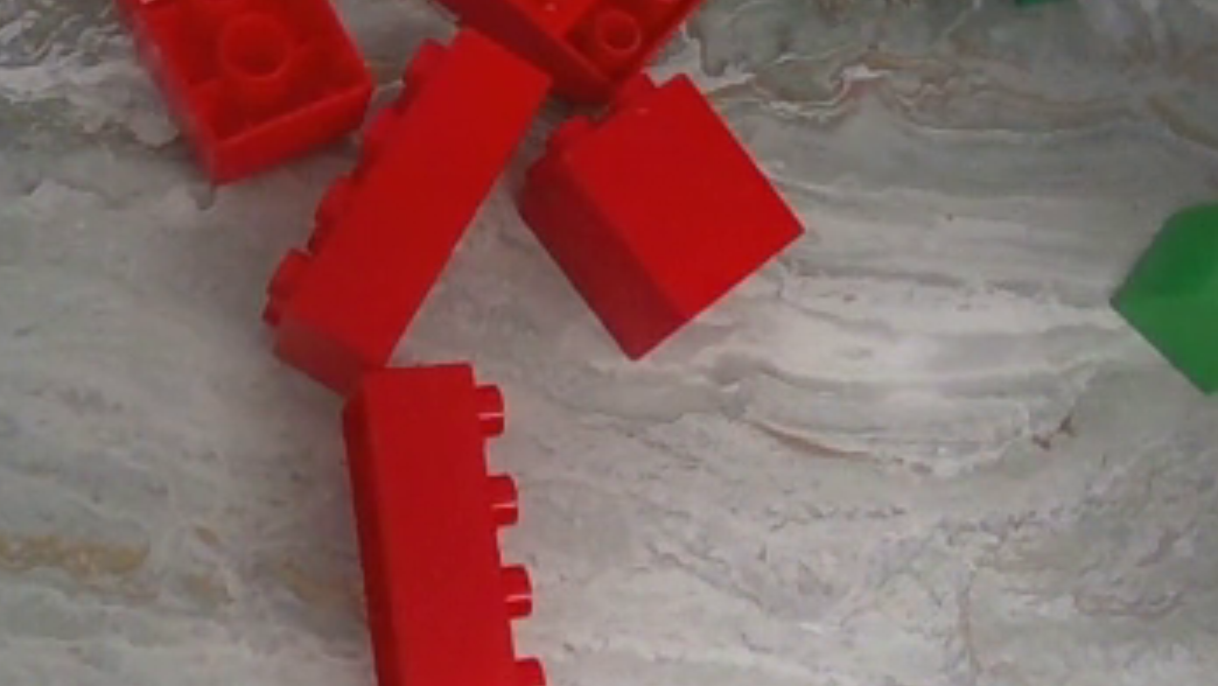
the red bricks depth value (cm) = 23.8
longest side of one of the red bricks (cm) = 6.8
the red bricks aperture needed (cm) = 2.2
